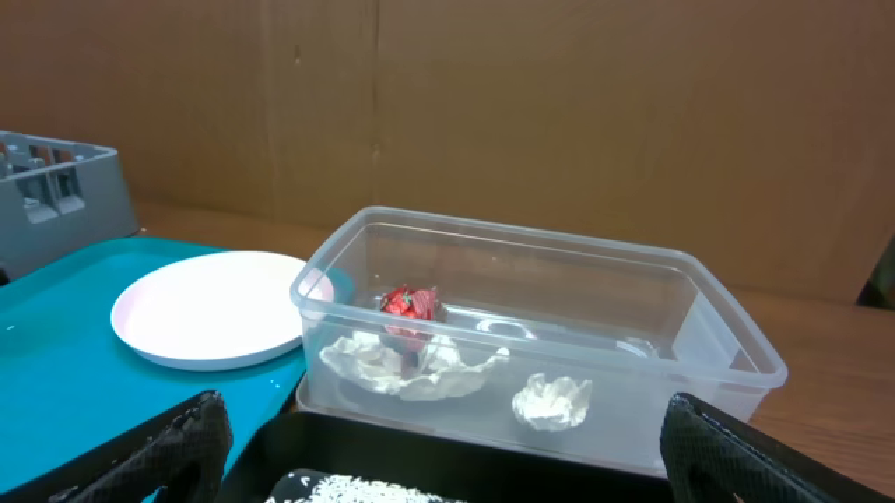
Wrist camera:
Along the line the hand is pointing, how far ahead of the fingertips does the teal tray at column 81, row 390 lie? Tell me briefly. -> 18.3 centimetres or so.
What lateral offset separates the teal tray from the gripper's fingertips? Tell me briefly. -> From here, 26.7 centimetres left.
